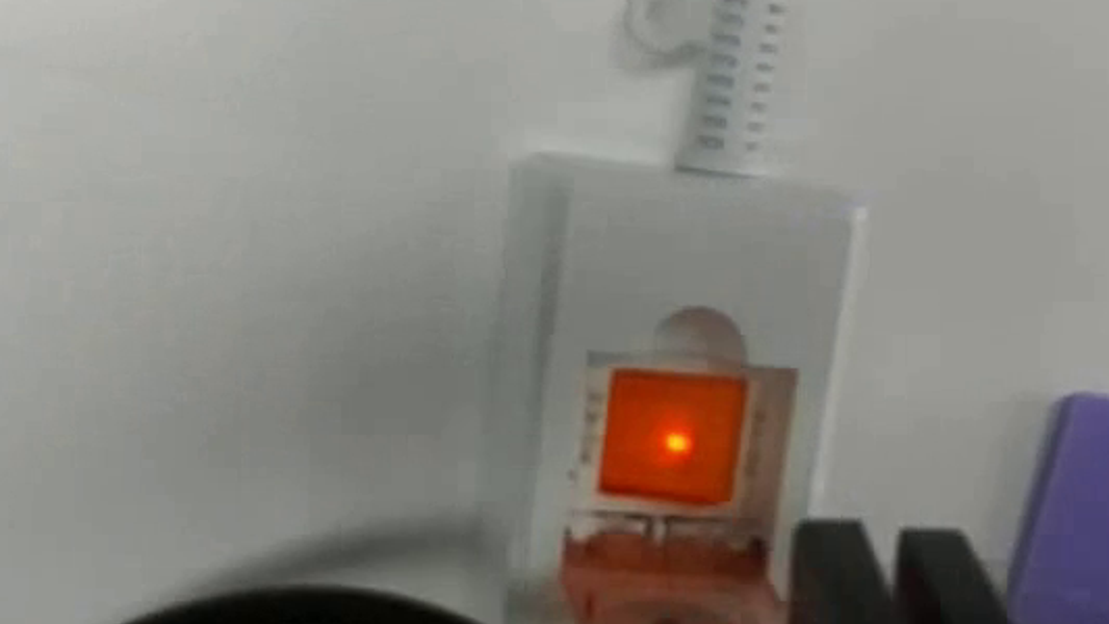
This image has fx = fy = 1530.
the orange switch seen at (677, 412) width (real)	0.02 meters
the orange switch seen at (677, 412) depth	0.25 meters
